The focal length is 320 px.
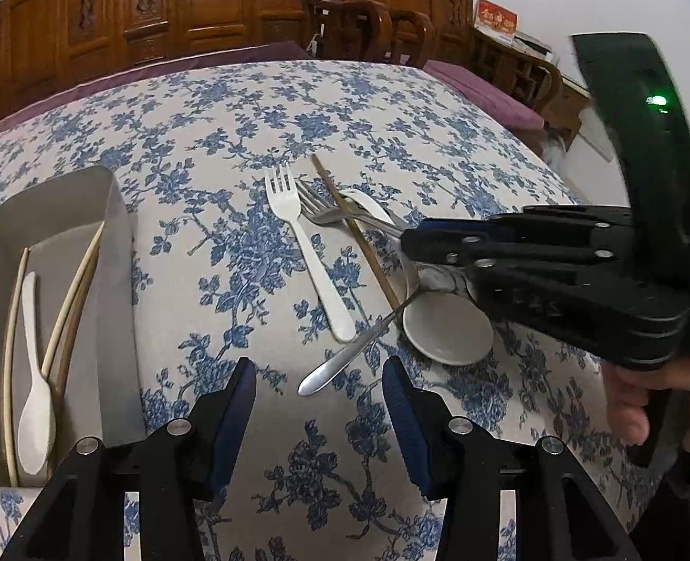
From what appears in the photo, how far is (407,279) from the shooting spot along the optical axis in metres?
0.22

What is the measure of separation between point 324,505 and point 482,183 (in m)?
0.34

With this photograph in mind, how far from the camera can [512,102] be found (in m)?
0.94

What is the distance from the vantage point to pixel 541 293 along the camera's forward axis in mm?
90

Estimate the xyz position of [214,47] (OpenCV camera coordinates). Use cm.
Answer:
(-43.3, -81.3, 83.7)

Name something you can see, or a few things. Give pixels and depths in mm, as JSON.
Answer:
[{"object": "tray", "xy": [116, 220], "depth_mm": 165}]

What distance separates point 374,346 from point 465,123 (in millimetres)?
417

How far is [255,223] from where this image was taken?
0.23 metres

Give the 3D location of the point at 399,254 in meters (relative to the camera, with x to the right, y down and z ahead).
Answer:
(0.040, -0.019, 0.234)

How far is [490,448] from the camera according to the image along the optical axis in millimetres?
67

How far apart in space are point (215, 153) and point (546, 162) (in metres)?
1.68

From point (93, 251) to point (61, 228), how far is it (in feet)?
0.17

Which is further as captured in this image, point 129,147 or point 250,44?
point 250,44

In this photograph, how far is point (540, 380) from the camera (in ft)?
0.64

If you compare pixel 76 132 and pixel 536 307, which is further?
pixel 76 132

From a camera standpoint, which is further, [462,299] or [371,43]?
[371,43]

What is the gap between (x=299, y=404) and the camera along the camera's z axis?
0.528 feet

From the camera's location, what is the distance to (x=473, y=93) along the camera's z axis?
33.61 inches
